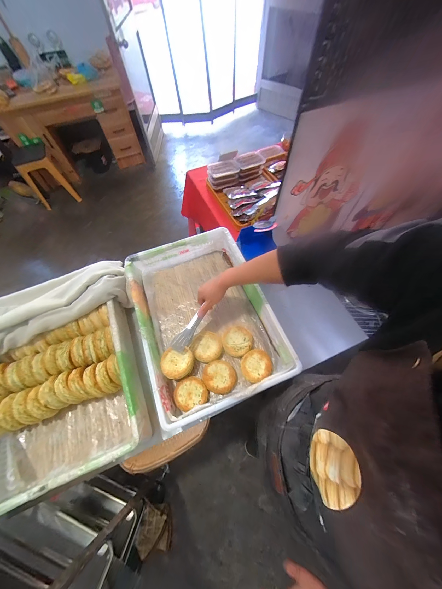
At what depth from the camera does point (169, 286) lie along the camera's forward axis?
2.749ft

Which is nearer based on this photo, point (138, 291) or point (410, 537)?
point (410, 537)

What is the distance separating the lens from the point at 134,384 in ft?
2.037

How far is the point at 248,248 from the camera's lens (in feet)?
2.972

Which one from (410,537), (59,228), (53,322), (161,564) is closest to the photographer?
(410,537)

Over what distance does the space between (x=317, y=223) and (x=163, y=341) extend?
0.957 metres

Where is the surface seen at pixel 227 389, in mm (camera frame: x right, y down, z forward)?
(20, 292, 631)

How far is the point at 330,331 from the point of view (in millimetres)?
1756

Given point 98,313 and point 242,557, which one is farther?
point 242,557

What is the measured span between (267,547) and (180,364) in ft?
4.239

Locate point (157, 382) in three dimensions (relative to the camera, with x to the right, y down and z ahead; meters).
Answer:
(-0.179, 0.249, 0.580)

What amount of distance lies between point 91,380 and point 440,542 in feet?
2.302

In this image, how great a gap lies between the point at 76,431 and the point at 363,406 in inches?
29.98

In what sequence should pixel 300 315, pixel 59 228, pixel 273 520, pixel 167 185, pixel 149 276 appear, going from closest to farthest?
pixel 149 276 < pixel 273 520 < pixel 300 315 < pixel 59 228 < pixel 167 185

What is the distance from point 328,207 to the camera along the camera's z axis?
3.300 feet

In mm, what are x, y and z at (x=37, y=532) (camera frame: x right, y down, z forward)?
(-552, 715, 619)

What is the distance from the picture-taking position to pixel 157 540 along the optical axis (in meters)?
0.919

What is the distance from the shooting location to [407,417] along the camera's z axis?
0.620ft

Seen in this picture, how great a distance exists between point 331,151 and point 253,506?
1.798 meters

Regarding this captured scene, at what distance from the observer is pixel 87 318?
2.244 feet

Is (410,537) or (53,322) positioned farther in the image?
(53,322)

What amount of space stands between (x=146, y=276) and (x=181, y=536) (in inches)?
54.69

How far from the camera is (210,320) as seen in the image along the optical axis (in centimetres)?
74.9
